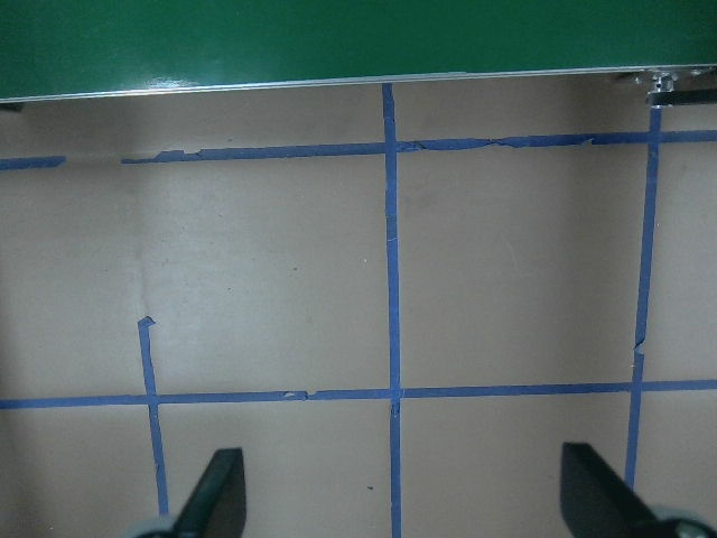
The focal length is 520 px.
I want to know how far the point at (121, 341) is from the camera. 517 mm from the camera.
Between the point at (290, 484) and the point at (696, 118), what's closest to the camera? The point at (696, 118) is nearer.
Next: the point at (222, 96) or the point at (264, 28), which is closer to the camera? Going with the point at (264, 28).
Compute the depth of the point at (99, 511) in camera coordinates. Approximately 554 mm.
